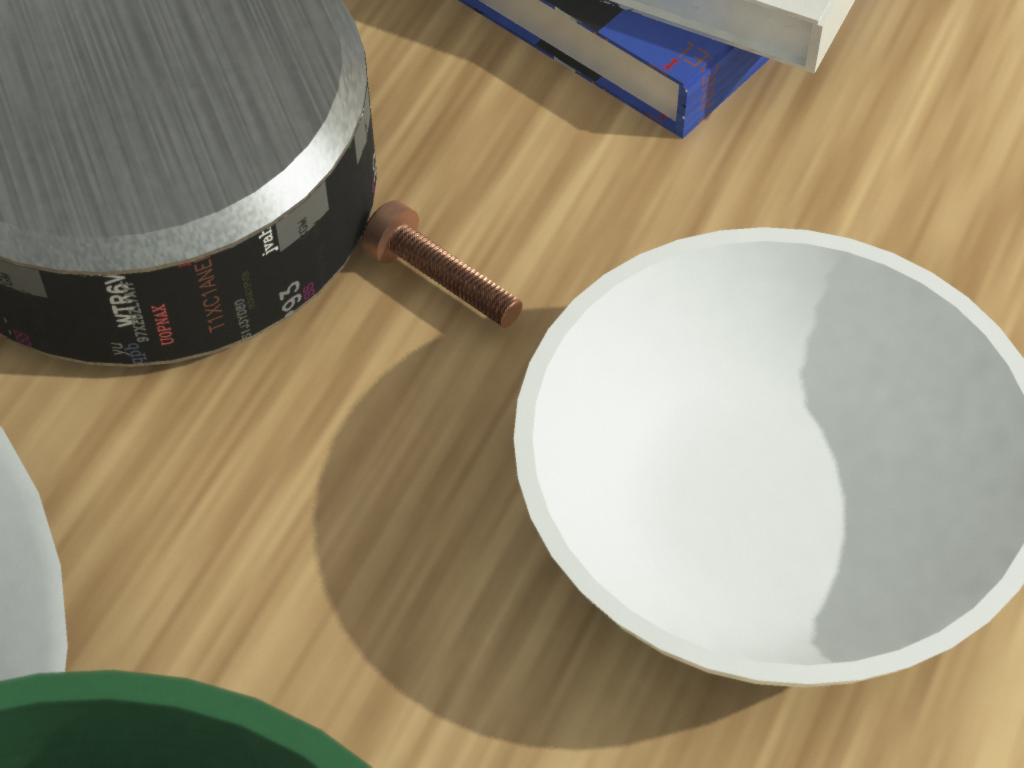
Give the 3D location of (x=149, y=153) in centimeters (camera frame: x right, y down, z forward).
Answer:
(-6.1, -3.9, 31.8)

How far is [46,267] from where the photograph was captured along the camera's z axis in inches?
12.18

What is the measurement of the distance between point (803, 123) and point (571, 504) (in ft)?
0.35

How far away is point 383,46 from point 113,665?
143 mm

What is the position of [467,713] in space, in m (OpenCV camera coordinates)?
(-0.007, 0.052, 0.297)

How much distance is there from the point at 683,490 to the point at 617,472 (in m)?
0.01

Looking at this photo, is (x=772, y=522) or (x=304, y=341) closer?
(x=772, y=522)

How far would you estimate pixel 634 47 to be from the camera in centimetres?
36.0

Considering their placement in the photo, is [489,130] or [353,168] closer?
[353,168]

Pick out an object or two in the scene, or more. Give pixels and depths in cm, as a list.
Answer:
- bowl [779, 456]: 31.9 cm

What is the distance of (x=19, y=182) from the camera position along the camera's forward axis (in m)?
0.32

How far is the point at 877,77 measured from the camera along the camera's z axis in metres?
0.38

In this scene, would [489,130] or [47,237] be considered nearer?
[47,237]

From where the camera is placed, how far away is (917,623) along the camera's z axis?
291mm

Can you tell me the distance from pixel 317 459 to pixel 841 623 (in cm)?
9.3

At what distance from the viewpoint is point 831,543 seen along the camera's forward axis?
310 millimetres

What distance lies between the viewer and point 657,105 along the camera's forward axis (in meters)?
0.37

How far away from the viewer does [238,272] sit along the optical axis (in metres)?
0.32
